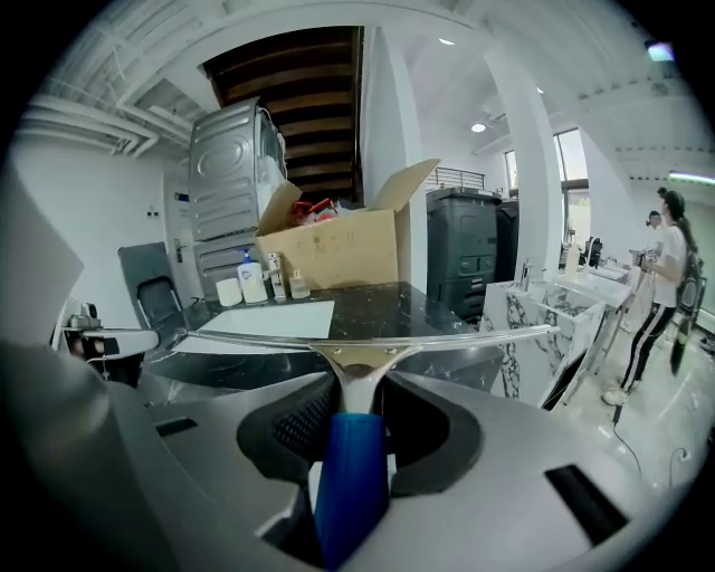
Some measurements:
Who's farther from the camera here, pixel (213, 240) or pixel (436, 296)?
Pixel (436, 296).

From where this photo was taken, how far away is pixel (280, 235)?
23.2in.

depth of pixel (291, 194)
28.9in.

